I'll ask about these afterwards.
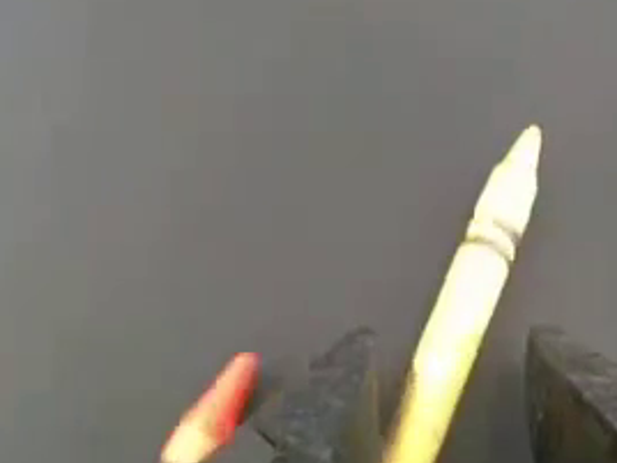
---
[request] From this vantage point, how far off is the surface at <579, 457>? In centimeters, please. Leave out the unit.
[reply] 8.3
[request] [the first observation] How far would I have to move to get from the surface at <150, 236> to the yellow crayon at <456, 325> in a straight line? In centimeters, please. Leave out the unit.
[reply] 5.3
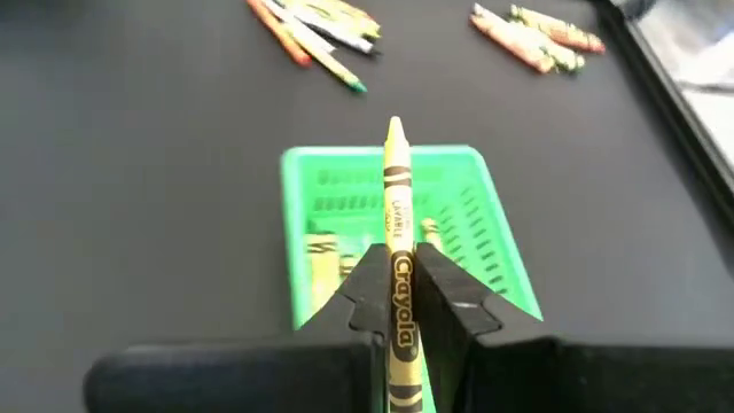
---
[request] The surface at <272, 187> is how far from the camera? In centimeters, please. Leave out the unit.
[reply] 24.3
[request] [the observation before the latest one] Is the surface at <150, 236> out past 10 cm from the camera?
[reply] Yes.
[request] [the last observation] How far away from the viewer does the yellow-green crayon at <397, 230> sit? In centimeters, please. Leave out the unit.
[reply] 10.3
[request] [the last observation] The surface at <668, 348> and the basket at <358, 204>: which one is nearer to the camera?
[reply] surface at <668, 348>
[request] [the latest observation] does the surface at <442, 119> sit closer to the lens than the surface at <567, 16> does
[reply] Yes.
